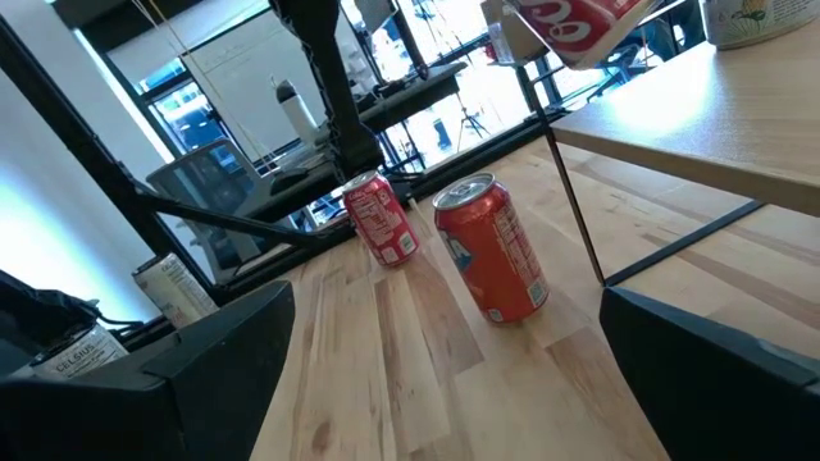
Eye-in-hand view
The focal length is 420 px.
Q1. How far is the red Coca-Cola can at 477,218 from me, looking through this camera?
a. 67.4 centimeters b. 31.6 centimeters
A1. b.

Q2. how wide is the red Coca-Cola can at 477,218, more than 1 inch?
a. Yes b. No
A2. a.

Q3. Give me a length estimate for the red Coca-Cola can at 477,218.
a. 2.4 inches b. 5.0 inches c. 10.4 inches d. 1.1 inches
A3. b.

